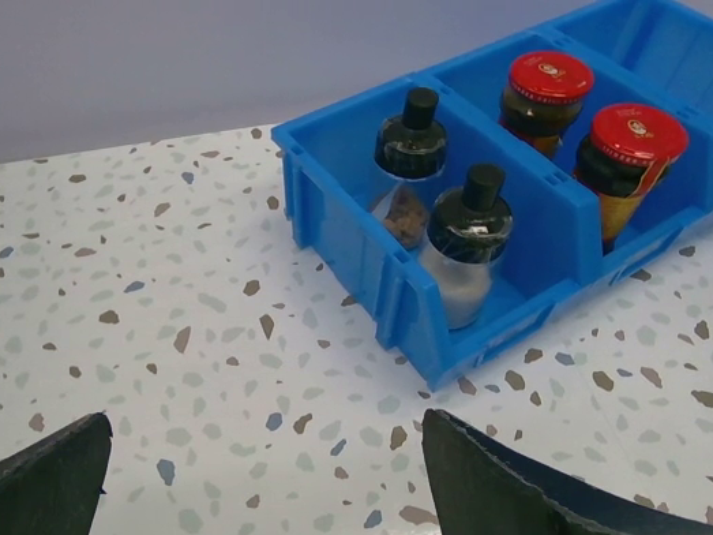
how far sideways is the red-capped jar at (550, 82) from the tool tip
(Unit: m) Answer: 0.213 m right.
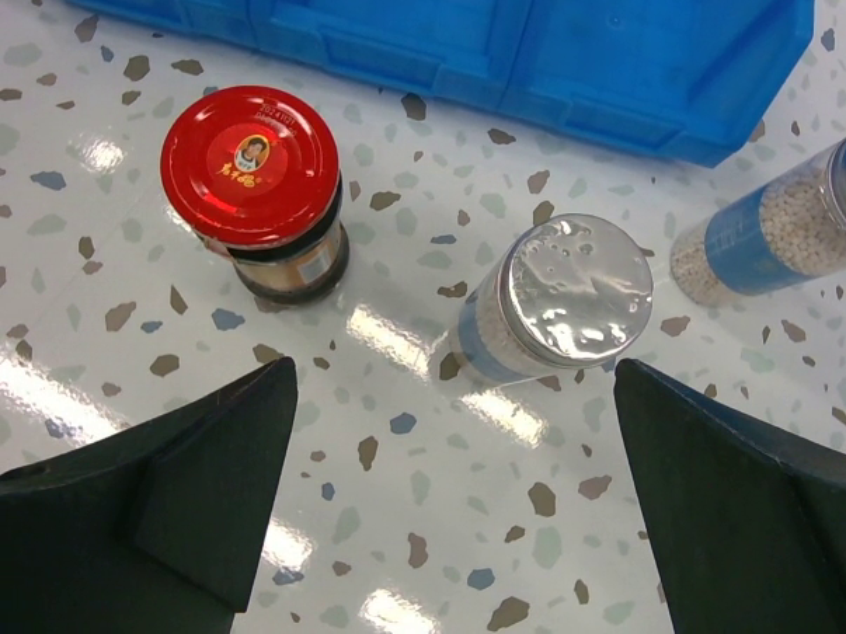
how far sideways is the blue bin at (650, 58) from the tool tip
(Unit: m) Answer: 0.142 m right.
